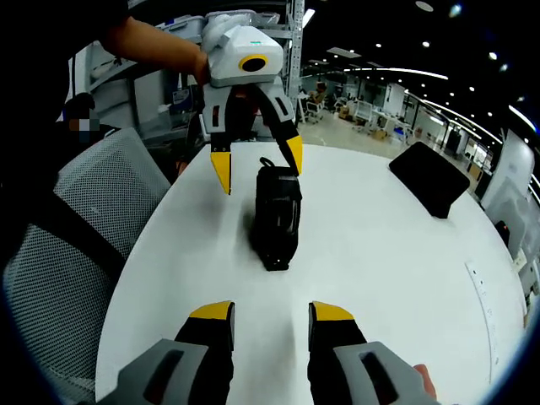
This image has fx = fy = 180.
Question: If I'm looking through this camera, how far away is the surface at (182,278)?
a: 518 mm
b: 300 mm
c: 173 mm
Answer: c

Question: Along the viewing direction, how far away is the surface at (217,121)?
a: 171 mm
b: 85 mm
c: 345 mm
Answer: a

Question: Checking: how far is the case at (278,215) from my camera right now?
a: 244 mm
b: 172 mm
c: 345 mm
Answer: b

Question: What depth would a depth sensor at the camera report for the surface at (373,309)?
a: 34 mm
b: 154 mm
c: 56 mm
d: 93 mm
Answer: b

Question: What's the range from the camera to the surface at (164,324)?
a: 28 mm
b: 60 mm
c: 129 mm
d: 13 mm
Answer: c

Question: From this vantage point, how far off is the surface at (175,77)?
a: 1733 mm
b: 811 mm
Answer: a

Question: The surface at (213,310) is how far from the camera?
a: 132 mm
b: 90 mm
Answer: b

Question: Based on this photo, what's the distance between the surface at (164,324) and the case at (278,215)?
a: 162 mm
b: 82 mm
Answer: a

